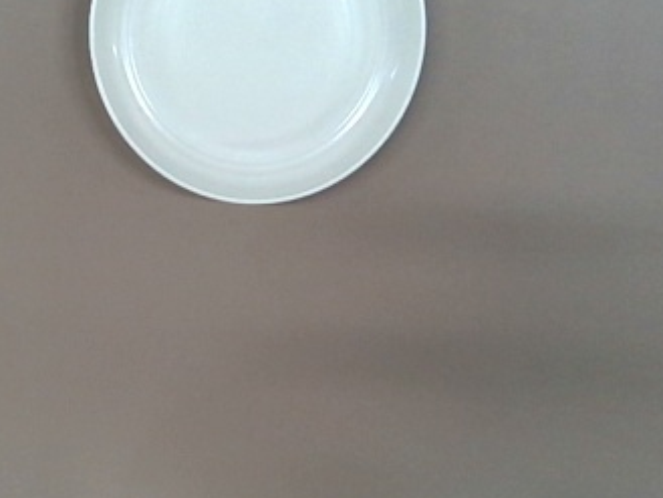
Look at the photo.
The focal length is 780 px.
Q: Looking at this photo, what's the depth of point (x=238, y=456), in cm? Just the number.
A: 57.0
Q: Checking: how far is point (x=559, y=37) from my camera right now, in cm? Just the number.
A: 51.5
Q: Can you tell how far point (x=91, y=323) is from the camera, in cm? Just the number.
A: 52.3
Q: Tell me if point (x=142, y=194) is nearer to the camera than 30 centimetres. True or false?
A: false
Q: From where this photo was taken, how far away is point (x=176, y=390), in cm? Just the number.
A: 54.7
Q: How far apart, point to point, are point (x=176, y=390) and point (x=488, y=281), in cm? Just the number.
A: 23.1
